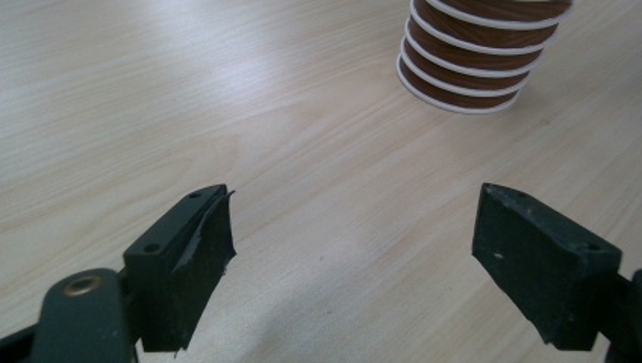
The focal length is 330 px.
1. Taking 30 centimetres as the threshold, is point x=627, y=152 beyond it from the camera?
No.
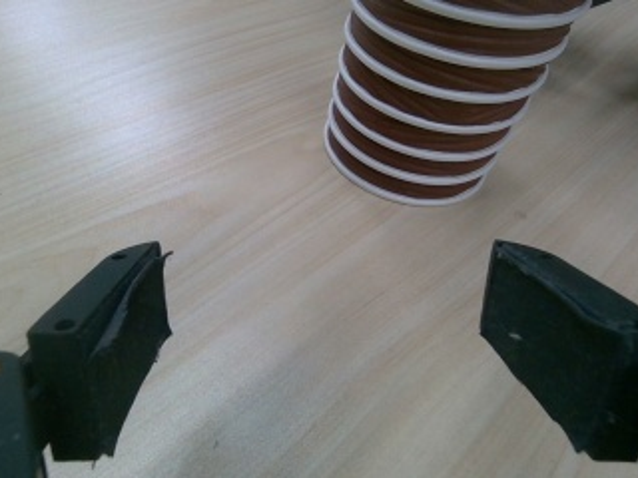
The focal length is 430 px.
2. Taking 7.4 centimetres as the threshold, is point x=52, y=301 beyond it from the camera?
Yes.
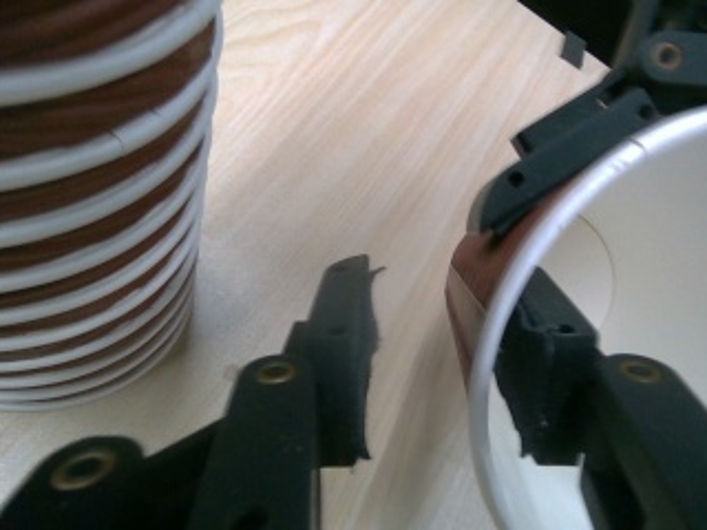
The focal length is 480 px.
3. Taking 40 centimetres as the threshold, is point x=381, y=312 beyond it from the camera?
No.
